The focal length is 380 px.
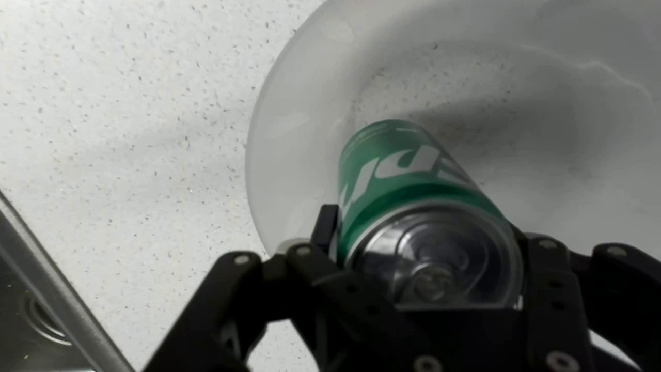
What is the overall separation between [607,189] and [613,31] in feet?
0.331

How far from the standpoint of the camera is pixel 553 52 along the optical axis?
21.5 centimetres

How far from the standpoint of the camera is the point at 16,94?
0.263m

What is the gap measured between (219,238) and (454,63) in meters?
0.217

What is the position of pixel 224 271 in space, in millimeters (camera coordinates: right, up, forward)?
(-32, -25, 111)

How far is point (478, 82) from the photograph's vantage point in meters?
0.232

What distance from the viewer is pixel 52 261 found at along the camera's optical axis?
1.083ft

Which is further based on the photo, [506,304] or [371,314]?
[506,304]

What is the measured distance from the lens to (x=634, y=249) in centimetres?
11.6

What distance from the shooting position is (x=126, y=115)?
263 millimetres

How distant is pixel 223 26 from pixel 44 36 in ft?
0.391

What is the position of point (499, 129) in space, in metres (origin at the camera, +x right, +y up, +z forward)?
(0.107, 0.036, 0.244)

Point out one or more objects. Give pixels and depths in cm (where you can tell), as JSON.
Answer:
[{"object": "bowl", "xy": [292, 150]}, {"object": "speckled counter", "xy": [139, 171], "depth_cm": 28.3}]

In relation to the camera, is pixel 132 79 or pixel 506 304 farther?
pixel 132 79

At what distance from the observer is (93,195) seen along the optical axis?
296mm

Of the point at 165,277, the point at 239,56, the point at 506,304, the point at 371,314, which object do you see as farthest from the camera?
the point at 165,277

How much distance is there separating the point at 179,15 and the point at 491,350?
0.240 m

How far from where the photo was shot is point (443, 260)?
0.400 ft
